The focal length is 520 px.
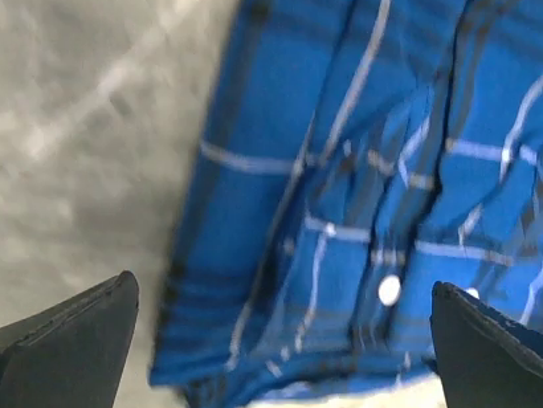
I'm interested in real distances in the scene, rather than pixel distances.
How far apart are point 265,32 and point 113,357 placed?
0.352 feet

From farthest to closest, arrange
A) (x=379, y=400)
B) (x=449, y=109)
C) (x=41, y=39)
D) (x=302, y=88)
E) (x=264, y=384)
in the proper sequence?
(x=379, y=400)
(x=264, y=384)
(x=449, y=109)
(x=302, y=88)
(x=41, y=39)

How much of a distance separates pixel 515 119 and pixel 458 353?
0.140m

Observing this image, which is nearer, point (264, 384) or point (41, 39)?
point (41, 39)

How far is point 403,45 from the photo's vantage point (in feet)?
0.613

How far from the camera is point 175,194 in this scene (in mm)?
195

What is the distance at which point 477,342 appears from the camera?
106 mm

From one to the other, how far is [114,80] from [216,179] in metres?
0.045

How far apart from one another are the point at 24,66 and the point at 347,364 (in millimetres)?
202

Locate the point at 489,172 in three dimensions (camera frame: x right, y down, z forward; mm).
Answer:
(97, -14, 227)

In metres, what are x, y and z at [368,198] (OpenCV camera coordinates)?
(0.041, -0.002, 0.214)

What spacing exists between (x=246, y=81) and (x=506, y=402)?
12.3 cm

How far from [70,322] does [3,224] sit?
0.082 metres

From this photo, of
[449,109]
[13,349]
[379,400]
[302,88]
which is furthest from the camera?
[379,400]

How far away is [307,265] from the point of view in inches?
8.37

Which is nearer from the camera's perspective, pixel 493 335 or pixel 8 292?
pixel 493 335

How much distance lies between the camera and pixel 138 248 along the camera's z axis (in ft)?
0.655

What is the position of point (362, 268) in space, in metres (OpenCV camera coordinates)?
(0.041, 0.029, 0.229)

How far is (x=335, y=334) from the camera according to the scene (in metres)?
0.237

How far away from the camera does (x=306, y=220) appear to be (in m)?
0.204

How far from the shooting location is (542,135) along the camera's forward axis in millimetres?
231

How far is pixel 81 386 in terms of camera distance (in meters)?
0.114

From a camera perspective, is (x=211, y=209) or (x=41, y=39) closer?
(x=41, y=39)
